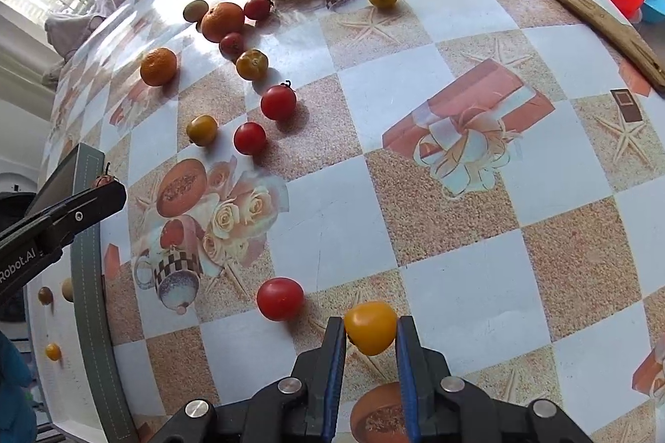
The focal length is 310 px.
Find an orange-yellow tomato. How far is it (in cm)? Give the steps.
Location: (371, 322)
Opposite edges: (361, 303), (384, 349)
Size in the image = sqrt((384 - 361)^2 + (349 - 303)^2) = 51 px
Physical size ≈ 2.0 cm
Distance = focal length * physical size / size in the image = 310 * 2.0 / 51 = 12.2 cm
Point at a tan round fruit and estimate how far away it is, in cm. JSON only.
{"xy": [202, 130], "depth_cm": 17.0}
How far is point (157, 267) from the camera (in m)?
0.184
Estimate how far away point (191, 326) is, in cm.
17.4
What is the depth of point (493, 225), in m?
0.146
